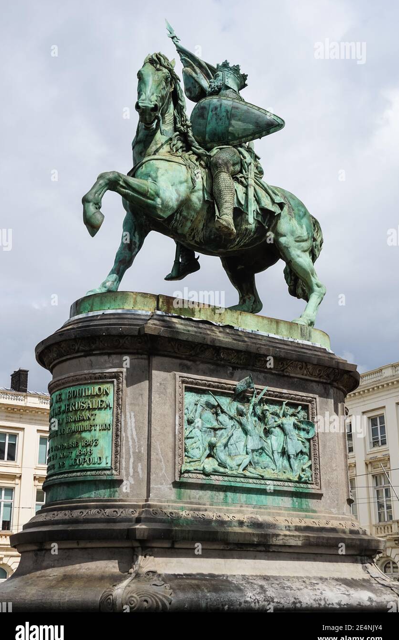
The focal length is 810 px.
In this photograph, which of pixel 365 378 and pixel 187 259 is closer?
pixel 187 259

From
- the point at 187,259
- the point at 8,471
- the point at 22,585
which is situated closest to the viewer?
the point at 22,585

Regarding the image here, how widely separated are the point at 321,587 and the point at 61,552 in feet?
11.3

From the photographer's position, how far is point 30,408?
1833 inches

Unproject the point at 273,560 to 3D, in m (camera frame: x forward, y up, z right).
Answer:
(10.72, -3.19, 0.98)

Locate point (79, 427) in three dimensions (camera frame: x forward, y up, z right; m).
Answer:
(10.63, -1.41, -1.58)

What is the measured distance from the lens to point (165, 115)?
1268 cm

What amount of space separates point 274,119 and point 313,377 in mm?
4286

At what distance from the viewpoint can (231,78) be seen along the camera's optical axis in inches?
554

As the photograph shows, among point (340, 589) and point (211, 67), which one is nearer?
point (340, 589)

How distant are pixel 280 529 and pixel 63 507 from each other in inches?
114

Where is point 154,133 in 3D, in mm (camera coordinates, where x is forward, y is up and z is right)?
(12564, 2887, -690)

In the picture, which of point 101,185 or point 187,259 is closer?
point 101,185

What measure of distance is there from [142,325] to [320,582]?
163 inches

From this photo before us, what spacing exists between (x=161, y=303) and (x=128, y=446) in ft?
7.15

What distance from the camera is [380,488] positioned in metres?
46.5

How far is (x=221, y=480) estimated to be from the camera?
1078 centimetres

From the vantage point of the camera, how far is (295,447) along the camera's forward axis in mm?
11737

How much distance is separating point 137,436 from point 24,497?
122 ft

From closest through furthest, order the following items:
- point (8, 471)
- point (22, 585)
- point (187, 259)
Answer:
point (22, 585) → point (187, 259) → point (8, 471)

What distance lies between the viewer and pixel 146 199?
11755 millimetres

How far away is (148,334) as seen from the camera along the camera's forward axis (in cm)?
1055

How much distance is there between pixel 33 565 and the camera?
10254mm
